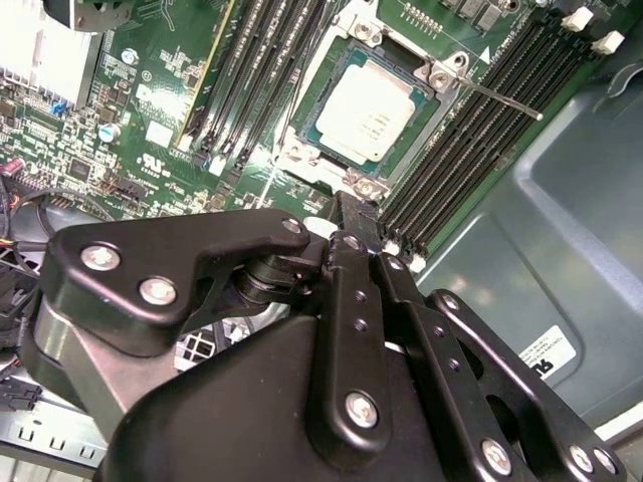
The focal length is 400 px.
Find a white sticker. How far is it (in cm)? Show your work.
Pixel: (553, 350)
Edges: (537, 340), (560, 367)
Span in the image = sqrt((560 - 537)^2 + (367 - 340)^2) = 35 px
True span: about 1.4 cm
Depth = focal length * true span / span in the image = 400 * 1.4 / 35 = 16.0 cm
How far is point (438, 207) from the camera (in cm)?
24.2
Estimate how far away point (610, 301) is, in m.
0.14
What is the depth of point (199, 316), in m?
0.10
